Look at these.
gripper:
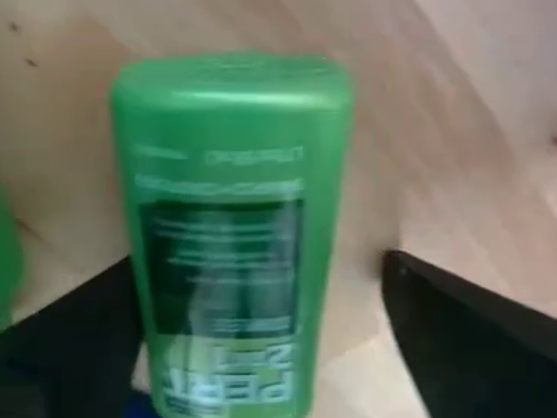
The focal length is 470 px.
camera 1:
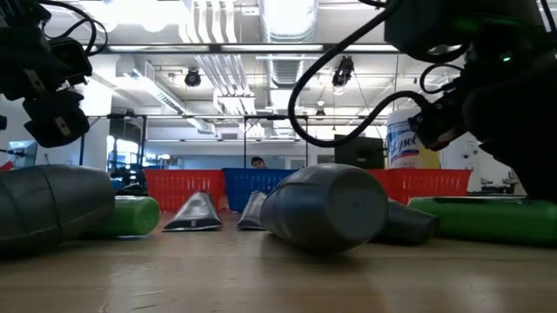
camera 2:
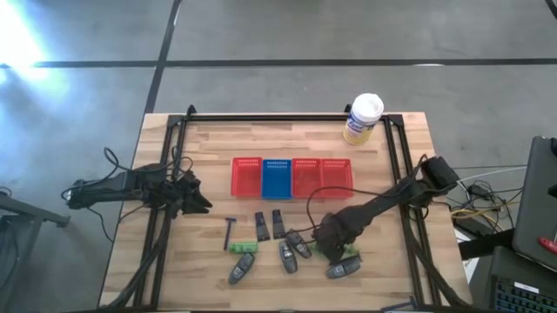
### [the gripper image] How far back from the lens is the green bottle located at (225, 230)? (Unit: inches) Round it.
About 3 inches.

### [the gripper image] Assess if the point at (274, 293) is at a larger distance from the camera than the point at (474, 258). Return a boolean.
false

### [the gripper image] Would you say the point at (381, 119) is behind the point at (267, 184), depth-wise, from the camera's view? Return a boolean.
true

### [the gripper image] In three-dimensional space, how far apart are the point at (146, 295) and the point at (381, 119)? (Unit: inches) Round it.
Around 2 inches.

